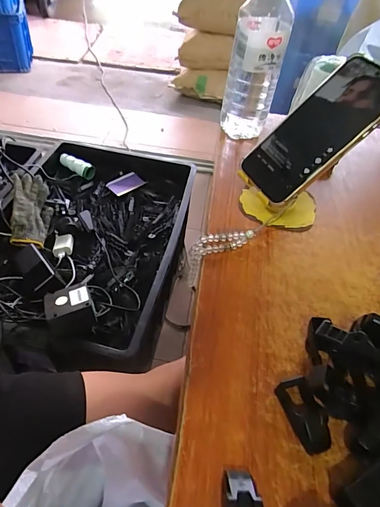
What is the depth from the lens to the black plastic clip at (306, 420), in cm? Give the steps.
Opposite edges: (288, 380), (324, 452)
Physical size across the line of sight ≈ 6.1 cm
Apparent size = √((324 − 288)² + (452 − 380)²) = 80 px
Focal length ≈ 360 px
Depth = focal length × physical size ÷ apparent size = 360 × 6.1 ÷ 80 = 27.4 cm
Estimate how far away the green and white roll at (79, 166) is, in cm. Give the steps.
Opposite edges: (59, 157), (94, 174)
Physical size across the line of sight ≈ 10.9 cm
Apparent size = √((94 − 59)² + (174 − 157)²) = 39 px
Depth = focal length × physical size ÷ apparent size = 360 × 10.9 ÷ 39 = 100.6 cm
